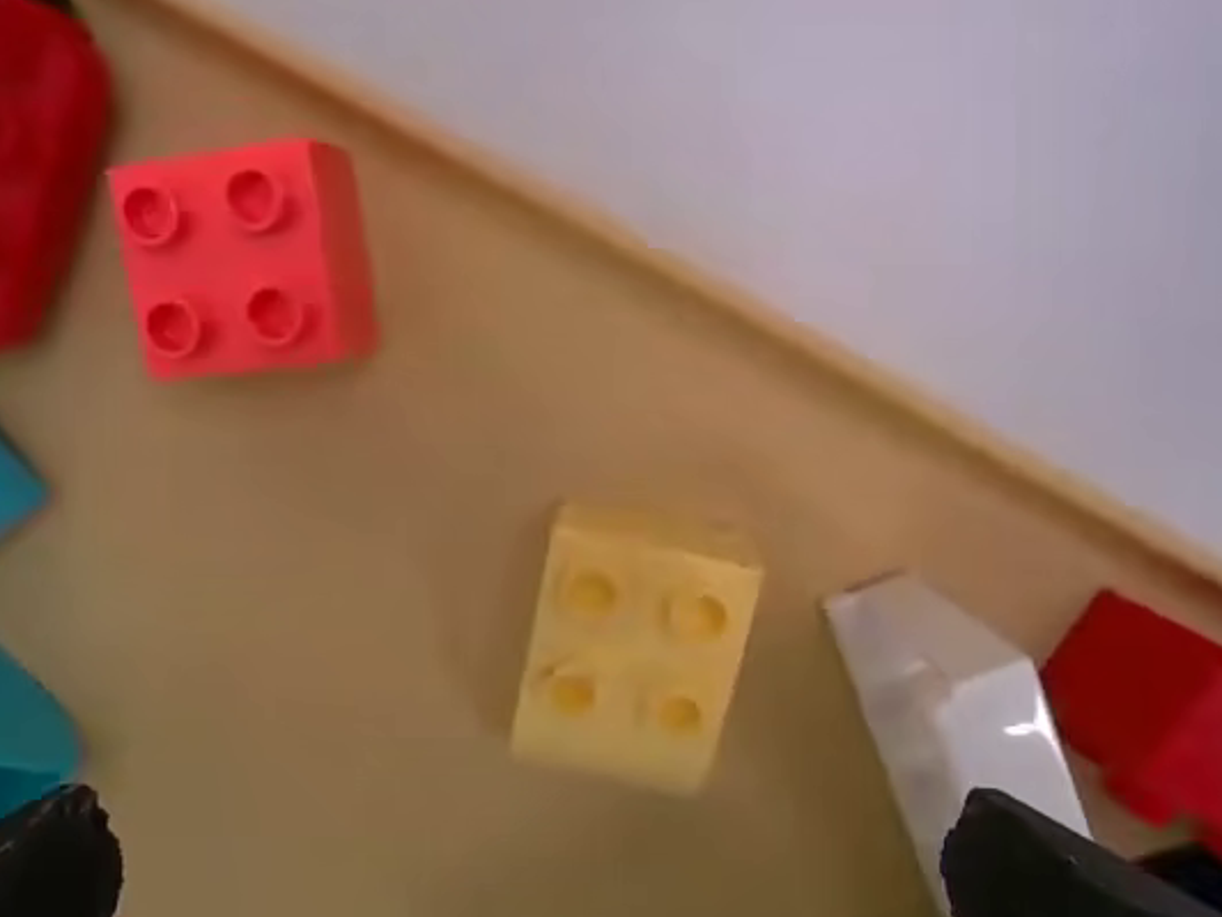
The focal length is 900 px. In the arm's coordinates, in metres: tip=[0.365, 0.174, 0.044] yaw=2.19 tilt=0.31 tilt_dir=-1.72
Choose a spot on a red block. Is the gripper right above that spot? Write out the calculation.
Red block: at (244, 256)
Going straight down, the gripper lands at: (592, 661)
Gap right in the picture ≈ -0.051 m
Gap up in the picture ≈ 0.061 m
Picture right, in the arm's axes = (cos(yaw), sin(yaw)) = (cos(2.19), sin(2.19)) = (-0.580, 0.814)
Picture up, in the arm's axes = (-sin(yaw), cos(yaw)) = (-0.814, -0.580)
Move = gap right × picture right + gap up × picture up = -0.051 × (-0.580, 0.814) + 0.061 × (-0.814, -0.580) = (-0.020, -0.077) m
Goal = tip + move = (0.365, 0.174) + (-0.020, -0.077) = (0.345, 0.097) m
Length of the move = √((-0.020)² + (-0.077)²) = 0.080 m
Lined up (within 0.02 m)? 0.080 ≥ 0.02, so no
